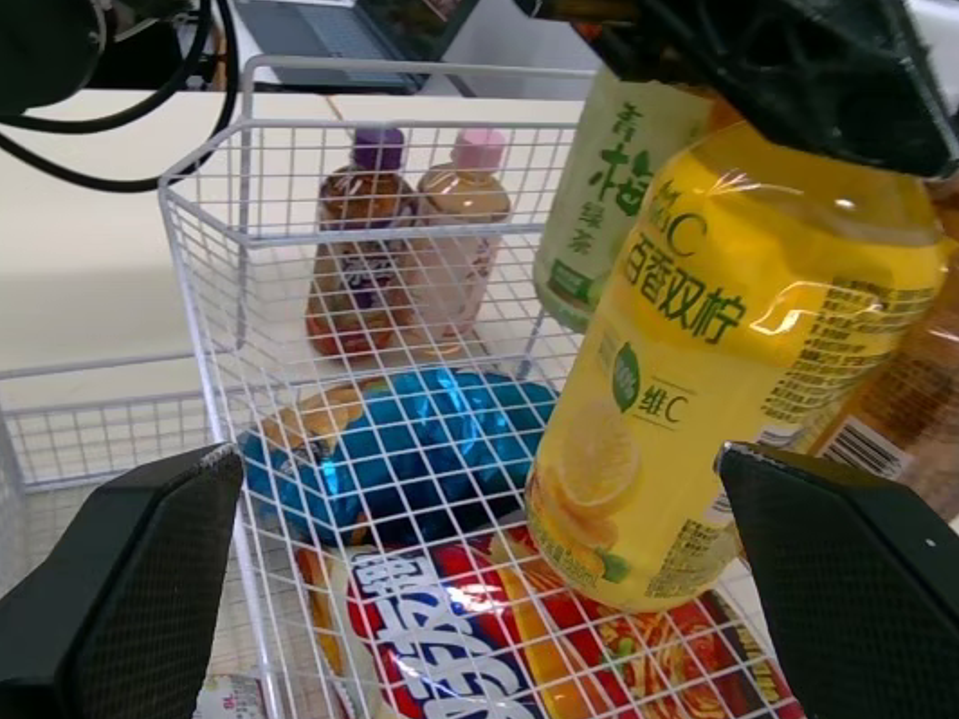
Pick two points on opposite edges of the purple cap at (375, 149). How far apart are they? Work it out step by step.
Physical size ≈ 2.9 cm
Edges: (354, 149), (402, 149)
Size in the image = 402 − 354 = 48 px
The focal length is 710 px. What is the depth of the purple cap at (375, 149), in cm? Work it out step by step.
Distance from the camera = focal length × physical size / size in the image = 710 × 2.9 / 48 = 42.9 cm
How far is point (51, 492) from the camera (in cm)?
38.2
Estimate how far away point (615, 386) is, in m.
0.176
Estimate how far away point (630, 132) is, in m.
0.232
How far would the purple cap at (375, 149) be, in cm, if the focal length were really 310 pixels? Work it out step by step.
Distance from the camera = focal length × physical size / size in the image = 310 × 2.9 / 48 = 18.7 cm
